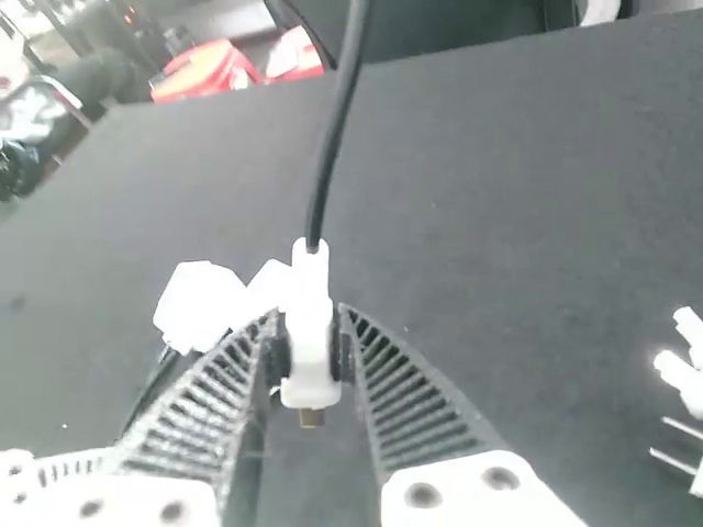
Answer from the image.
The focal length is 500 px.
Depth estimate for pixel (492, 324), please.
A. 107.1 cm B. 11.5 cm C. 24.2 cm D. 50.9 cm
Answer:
C. 24.2 cm
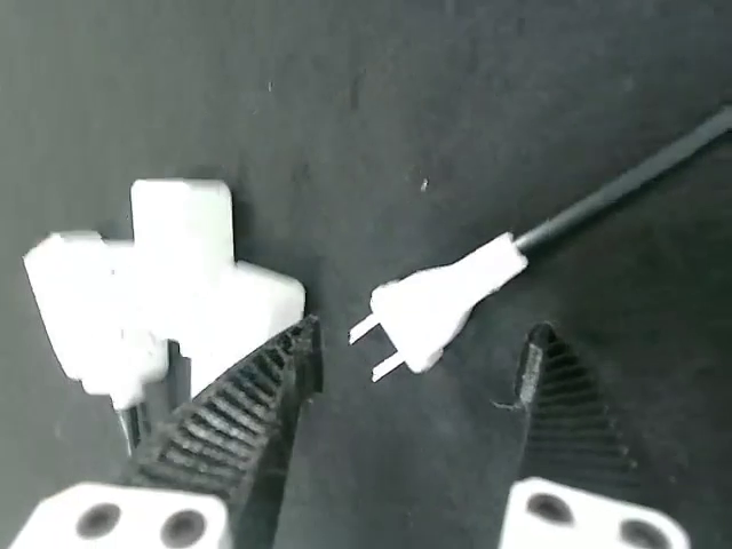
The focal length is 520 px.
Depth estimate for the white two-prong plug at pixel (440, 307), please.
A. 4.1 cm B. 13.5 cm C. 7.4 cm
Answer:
B. 13.5 cm
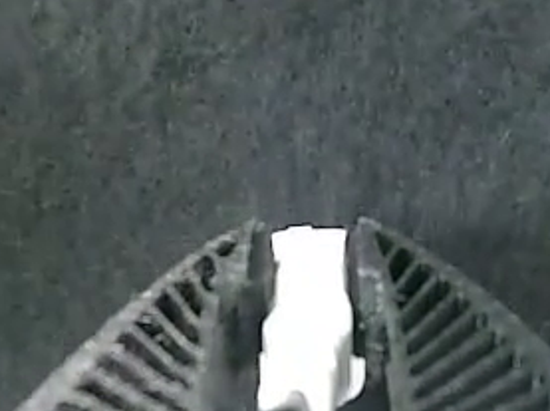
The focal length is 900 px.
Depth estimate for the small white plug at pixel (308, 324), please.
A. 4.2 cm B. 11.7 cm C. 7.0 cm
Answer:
B. 11.7 cm
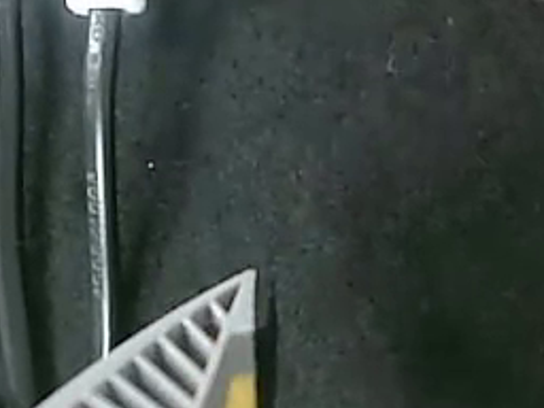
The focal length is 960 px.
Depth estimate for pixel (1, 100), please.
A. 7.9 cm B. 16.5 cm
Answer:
B. 16.5 cm
